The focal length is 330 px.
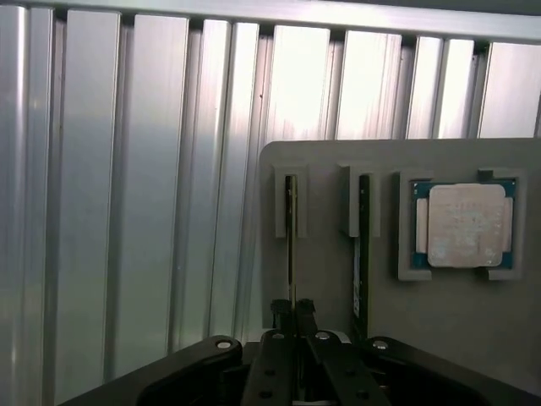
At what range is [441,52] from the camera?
184 millimetres

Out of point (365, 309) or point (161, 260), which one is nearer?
point (365, 309)

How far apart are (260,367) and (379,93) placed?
0.159 meters

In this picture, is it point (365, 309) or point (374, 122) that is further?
point (374, 122)

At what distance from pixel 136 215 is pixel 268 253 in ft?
0.268

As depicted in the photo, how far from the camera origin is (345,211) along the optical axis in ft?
0.566

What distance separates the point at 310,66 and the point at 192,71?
6.8 cm

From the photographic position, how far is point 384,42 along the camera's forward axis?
18.4cm

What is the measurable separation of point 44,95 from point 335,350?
0.692ft

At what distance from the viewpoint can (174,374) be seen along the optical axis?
0.085 meters

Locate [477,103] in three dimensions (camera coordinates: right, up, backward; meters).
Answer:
(0.117, 0.058, -0.185)

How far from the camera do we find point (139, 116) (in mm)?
193

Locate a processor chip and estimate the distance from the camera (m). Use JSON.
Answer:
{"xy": [467, 225], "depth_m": 0.169}

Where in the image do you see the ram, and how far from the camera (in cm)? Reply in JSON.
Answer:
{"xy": [292, 240], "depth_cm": 16.3}

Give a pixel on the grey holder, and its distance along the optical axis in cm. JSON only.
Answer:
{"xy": [330, 170], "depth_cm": 18.3}

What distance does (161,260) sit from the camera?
19.9cm

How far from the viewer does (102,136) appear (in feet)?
0.638

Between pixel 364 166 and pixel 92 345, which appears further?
pixel 92 345

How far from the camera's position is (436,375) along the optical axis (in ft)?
0.277

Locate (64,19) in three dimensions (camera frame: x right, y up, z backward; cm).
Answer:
(-12.1, 11.0, -19.4)
